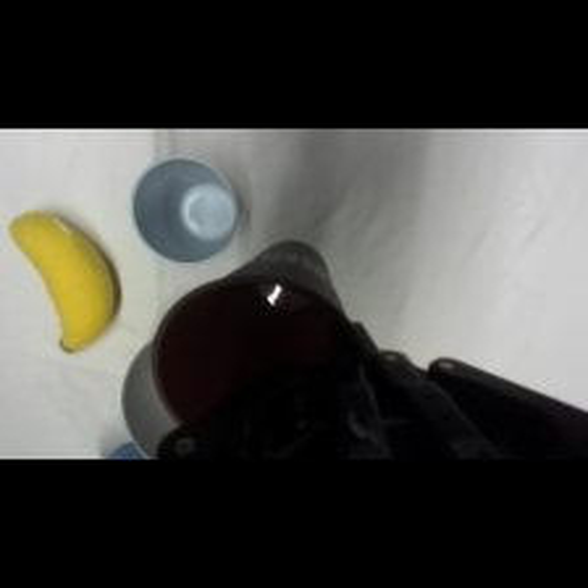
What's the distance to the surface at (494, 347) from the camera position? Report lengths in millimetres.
Approx. 354 mm.
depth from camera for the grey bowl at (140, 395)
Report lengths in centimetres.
Approx. 30.8 cm.
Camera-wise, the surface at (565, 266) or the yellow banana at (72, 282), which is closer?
The yellow banana at (72, 282).
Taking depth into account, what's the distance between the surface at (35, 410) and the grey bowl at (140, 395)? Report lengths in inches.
Approx. 6.5 in.
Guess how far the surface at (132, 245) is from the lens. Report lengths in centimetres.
Approx. 31.8 cm.
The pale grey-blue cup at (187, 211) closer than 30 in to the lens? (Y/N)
Y.
